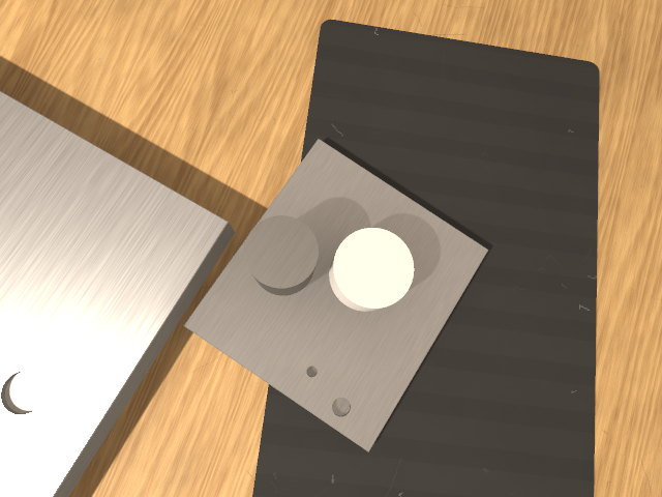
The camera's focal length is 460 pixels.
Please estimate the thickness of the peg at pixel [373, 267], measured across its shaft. 2 inches
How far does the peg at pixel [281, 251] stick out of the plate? 2 inches
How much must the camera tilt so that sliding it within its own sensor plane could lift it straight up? 79°
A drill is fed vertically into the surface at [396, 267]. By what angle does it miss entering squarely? 0°
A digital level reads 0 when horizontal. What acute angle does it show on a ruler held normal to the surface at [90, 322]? 90°
